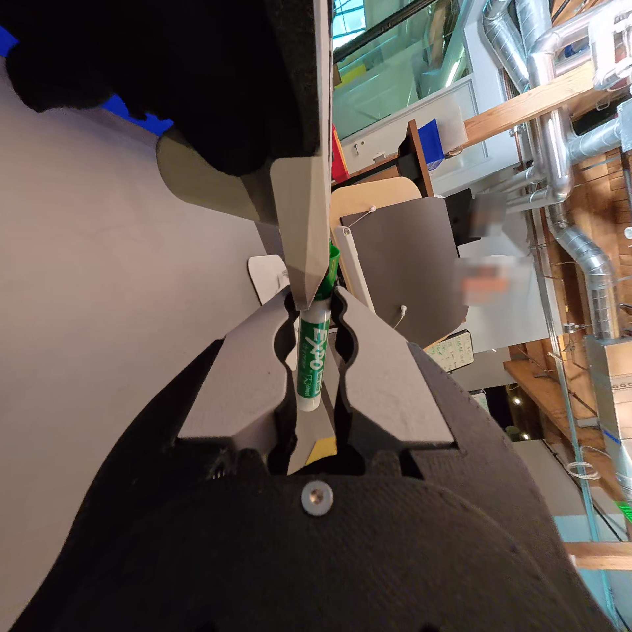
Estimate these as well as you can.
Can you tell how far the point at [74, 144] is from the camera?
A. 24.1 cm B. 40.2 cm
A. 24.1 cm
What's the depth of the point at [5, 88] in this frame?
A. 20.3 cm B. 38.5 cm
A. 20.3 cm
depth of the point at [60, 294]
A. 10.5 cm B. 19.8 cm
B. 19.8 cm
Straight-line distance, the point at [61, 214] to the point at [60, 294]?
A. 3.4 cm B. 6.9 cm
B. 6.9 cm
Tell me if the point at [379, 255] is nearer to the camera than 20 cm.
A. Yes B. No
B. No
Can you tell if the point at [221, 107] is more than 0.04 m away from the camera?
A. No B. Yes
B. Yes
